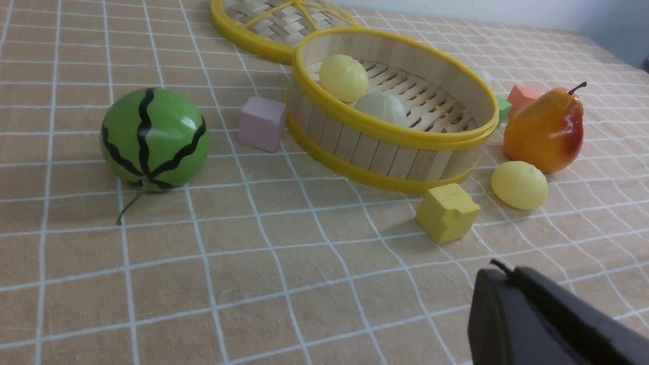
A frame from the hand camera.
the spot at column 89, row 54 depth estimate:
19.1 inches
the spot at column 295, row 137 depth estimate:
18.0 inches
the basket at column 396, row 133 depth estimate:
15.4 inches
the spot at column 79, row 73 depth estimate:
17.9 inches
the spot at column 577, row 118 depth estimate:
18.9 inches
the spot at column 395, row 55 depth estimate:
22.3 inches
